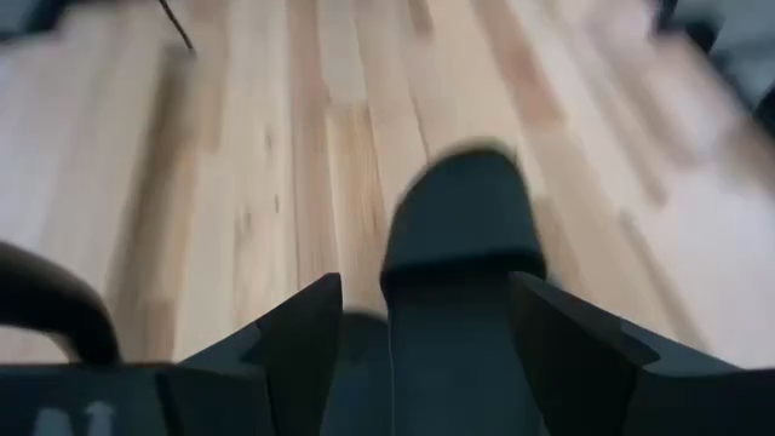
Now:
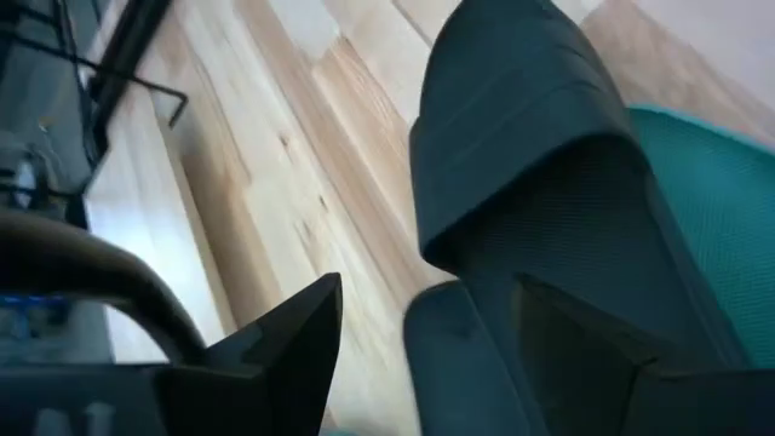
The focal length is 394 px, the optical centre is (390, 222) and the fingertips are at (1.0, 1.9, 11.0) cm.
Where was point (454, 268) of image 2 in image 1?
[389, 299]
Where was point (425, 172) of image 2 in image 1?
[404, 226]
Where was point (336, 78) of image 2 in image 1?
[344, 128]
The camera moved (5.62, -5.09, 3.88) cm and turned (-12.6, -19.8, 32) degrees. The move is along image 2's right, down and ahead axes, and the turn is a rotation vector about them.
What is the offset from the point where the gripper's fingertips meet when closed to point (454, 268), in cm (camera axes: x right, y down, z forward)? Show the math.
Match in image 1: (389, 299)
Lens distortion: small
With the camera's turn undone = (389, 299) rotated by (12.6, 19.8, -32) degrees = (543, 167)
Parallax in y = 167 - 268 = -101 px
Pixels from centre = 167 - 222 = -55 px
Depth = (focal length * move down - pixels from centre * move ahead) / parallax = (394 * (-5.09) - (-55) * 3.88) / (-101) = (-2005.46 - (-213.4)) / (-101) = -1792.06 / (-101) = 17.7 cm
Right of the camera = (x - centre x) * depth / focal length = (454 - 390) * 17.7 / 394 = 2.9 cm
Down from the camera = (y - centre y) * depth / focal length = (268 - 222) * 17.7 / 394 = 2.1 cm
Offset = (right, down, depth) - fingertips = (2.9, 2.1, 17.7) - (1.0, 1.9, 11.0) = (1.9, 0.2, 6.7) cm
Between the fingers? no
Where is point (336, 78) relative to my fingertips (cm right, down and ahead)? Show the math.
Match in image 1: (344, 128)
Lens distortion: small
With the camera's turn undone = (344, 128) rotated by (12.6, 19.8, -32) degrees = (405, 38)
Parallax in x = 405 - 336 = 69 px
Pixels from centre = 405 - 390 = 15 px
Depth = (focal length * move right - pixels from centre * move ahead) / parallax = (394 * 5.62 - 15 * 3.88) / 69 = (2214.28 - 58.2) / 69 = 2156.08 / 69 = 31.2 cm
Right of the camera = (x - centre x) * depth / focal length = (336 - 390) * 31.2 / 394 = -4.3 cm
Down from the camera = (y - centre y) * depth / focal length = (78 - 222) * 31.2 / 394 = -11.4 cm
Offset = (right, down, depth) - fingertips = (-4.3, -11.4, 31.2) - (1.0, 1.9, 11.0) = (-5.3, -13.3, 20.2) cm
Between the fingers? no
